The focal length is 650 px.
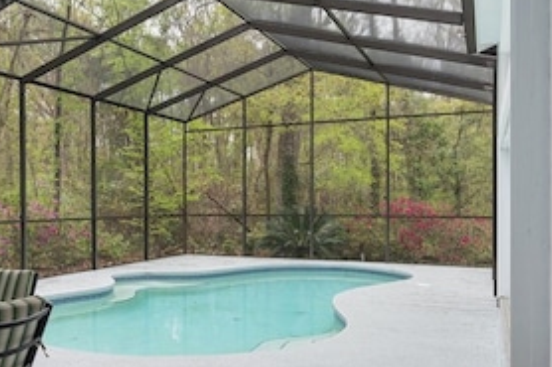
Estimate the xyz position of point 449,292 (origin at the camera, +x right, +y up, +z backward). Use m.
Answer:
(2.21, -1.46, -9.14)

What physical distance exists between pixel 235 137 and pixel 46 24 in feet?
21.0

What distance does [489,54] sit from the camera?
9.04m

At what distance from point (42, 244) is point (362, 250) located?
6364mm

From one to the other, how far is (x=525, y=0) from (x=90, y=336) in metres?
5.41

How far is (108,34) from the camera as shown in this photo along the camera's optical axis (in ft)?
28.1

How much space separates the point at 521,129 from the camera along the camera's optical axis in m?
3.58

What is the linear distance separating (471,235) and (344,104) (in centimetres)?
353

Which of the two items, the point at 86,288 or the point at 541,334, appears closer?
the point at 541,334

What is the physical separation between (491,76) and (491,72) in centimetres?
21

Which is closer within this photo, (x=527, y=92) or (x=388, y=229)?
(x=527, y=92)

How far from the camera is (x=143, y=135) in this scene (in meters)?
13.0

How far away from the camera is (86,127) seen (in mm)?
12095

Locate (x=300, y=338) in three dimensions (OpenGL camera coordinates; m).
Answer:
(0.24, -1.73, -7.34)

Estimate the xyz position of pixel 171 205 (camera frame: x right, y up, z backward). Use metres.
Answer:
(-2.29, -0.48, -13.88)

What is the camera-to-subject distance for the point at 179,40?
989 cm

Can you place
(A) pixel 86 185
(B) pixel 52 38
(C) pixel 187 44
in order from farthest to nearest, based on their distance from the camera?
(A) pixel 86 185
(C) pixel 187 44
(B) pixel 52 38

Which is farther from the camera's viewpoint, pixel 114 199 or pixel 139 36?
pixel 114 199

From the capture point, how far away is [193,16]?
9041 millimetres

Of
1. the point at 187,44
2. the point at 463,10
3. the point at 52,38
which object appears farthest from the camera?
the point at 187,44

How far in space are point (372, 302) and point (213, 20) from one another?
4443mm

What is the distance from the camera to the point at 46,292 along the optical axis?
811cm

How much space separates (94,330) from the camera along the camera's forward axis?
24.1 ft
